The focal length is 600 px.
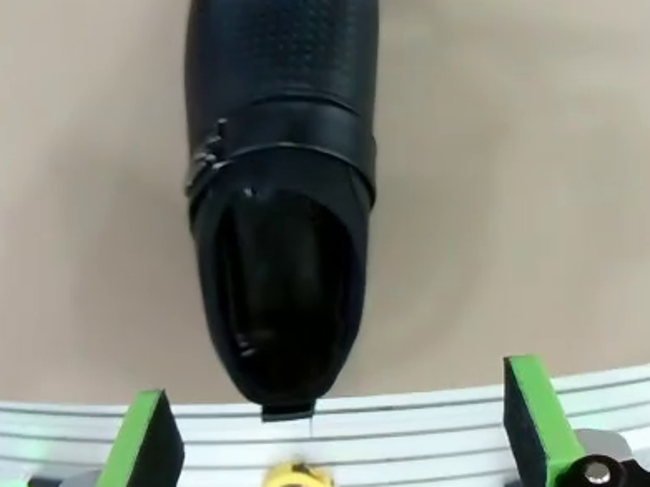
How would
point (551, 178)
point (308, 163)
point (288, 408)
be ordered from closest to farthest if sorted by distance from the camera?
point (308, 163) → point (288, 408) → point (551, 178)

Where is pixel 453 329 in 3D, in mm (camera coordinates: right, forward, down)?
(77, 357, 52)

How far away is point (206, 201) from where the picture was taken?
0.771 ft

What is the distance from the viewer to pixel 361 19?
25.6 centimetres

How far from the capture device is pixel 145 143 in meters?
0.311

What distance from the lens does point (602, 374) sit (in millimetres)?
543

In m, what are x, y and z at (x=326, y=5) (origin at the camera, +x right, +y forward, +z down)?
(0.001, 0.248, -0.103)

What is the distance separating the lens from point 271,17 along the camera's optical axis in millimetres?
248

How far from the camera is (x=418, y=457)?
558 millimetres

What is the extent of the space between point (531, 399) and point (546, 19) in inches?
9.93

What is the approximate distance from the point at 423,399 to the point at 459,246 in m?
0.242

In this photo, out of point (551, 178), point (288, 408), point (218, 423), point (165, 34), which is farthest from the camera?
point (218, 423)

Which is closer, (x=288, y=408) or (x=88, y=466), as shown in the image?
(x=288, y=408)

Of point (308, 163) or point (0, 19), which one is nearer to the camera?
point (308, 163)

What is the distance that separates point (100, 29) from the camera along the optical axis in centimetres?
28.9

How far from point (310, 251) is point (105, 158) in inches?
5.46

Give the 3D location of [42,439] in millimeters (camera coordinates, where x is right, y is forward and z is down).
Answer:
(-276, 529, 195)

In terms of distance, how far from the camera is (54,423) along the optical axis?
523 mm

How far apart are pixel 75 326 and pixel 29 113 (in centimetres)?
12.8

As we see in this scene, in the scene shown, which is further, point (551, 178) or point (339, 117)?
point (551, 178)

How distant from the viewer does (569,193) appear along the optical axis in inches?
13.16

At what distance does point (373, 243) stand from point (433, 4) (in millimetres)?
135
